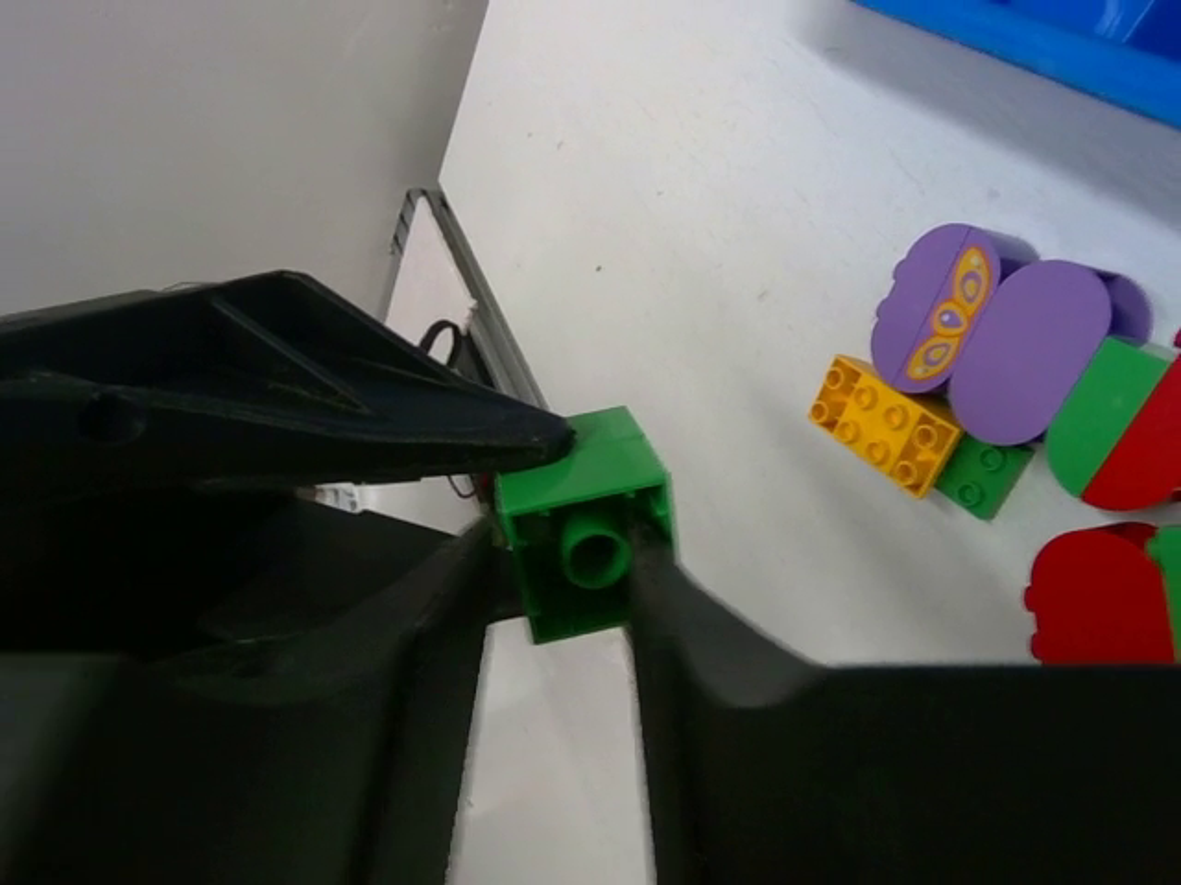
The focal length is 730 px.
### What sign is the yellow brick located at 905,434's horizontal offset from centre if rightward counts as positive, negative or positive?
positive

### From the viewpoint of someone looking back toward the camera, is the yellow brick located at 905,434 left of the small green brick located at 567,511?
yes

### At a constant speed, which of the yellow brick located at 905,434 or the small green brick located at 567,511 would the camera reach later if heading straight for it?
the yellow brick

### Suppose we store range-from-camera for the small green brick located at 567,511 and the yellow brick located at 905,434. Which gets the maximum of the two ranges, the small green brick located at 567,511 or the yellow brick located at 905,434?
the yellow brick

